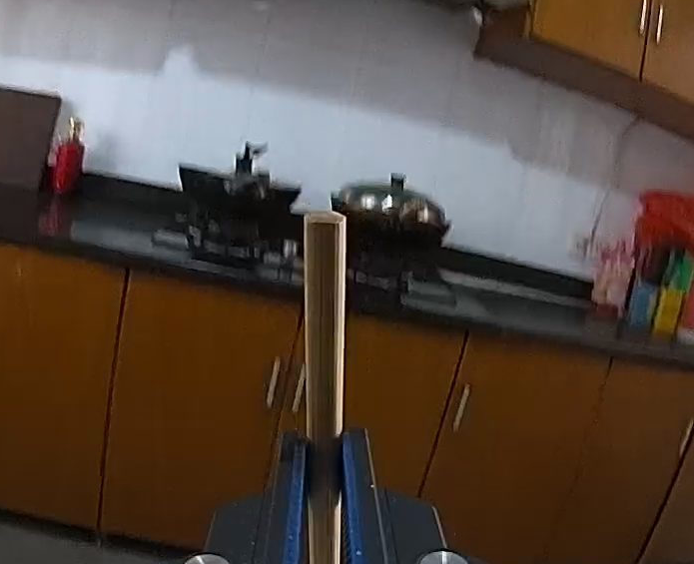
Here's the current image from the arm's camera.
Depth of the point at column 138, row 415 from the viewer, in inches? 50.4 inches
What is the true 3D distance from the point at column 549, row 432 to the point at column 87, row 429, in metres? 1.108 metres
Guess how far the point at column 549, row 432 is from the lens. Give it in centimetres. 145.7 centimetres
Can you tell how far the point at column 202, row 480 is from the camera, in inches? 52.6 inches
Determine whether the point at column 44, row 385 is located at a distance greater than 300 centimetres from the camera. No
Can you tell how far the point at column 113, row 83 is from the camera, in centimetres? 165.9 centimetres
